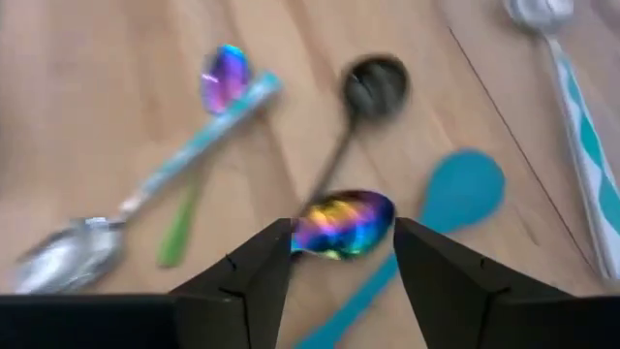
gripper has to go right for the teal spoon at (463, 190)? Answer: yes
Compared with the jaws, is the black spoon at (374, 86) on the left or the right? Answer: right
How far ahead, along the approach direction, is the teal spoon at (463, 190) from the gripper fingers? Give it in cm. Number only. Answer: 6.7
How far ahead of the fingertips, along the approach axis, is the iridescent spoon at (343, 223)? Give it in cm. Number only. Answer: 5.5
Along the gripper's axis, how far is the black spoon at (374, 86) ahead of the jaws? Give it in cm. Number only. Answer: 10.9
Tell me the sideways offset of the iridescent spoon at (343, 223) relative to the end effector. Give it in cm. Number only. Count left as positive. Answer: -0.7
